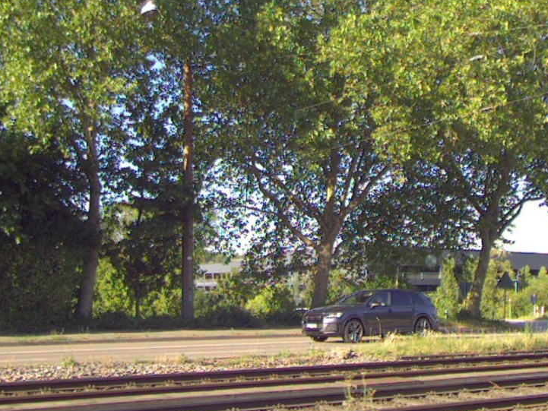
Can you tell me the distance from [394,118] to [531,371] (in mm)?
16891

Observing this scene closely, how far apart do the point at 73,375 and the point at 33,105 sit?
1203 centimetres

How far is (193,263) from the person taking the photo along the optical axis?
37283 mm

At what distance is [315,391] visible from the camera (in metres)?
9.73

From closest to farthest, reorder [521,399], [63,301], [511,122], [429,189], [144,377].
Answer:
[521,399] → [144,377] → [63,301] → [511,122] → [429,189]

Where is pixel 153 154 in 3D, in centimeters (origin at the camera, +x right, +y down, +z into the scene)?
(-553, -222, 3440)

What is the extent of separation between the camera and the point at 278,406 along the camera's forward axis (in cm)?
903

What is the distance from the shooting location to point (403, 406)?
8.52 metres

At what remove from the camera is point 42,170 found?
88.6ft

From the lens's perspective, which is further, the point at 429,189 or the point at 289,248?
the point at 289,248

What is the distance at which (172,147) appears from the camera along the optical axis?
110ft

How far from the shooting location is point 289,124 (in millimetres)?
28654

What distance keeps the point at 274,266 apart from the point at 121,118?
11.3 metres

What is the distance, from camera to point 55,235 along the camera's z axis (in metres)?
27.4

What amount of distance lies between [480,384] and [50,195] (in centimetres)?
1890

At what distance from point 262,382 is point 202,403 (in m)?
1.62

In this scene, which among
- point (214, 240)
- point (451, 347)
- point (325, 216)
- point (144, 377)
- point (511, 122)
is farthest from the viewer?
point (214, 240)

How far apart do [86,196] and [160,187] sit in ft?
9.54

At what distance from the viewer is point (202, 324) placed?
28.6m

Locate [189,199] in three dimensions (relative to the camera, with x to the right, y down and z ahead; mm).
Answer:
(-3712, -230, 32995)

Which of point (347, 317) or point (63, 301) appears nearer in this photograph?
point (347, 317)

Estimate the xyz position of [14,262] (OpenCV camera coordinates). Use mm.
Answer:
(-10184, 2150, 28958)
